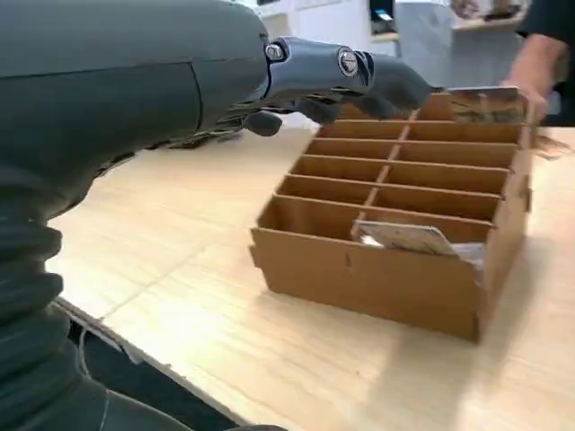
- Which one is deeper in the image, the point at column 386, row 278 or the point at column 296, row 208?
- the point at column 296, row 208
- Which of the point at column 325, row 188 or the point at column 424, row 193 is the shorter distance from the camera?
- the point at column 424, row 193
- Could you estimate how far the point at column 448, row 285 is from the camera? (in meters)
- 0.26 meters
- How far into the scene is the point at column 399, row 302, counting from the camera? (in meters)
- 0.30 meters
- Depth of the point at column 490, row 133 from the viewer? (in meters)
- 0.33 meters
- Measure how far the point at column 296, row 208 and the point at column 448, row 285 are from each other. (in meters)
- 0.16 meters
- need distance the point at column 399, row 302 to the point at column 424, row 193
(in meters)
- 0.09 meters
